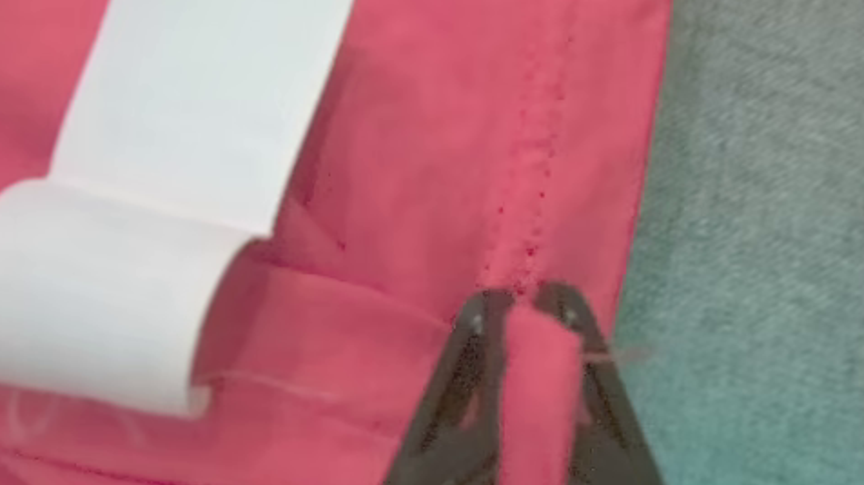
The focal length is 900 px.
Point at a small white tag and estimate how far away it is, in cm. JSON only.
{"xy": [95, 251], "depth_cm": 9.0}
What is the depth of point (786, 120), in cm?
12.7
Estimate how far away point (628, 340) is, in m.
0.118
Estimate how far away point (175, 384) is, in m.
0.089
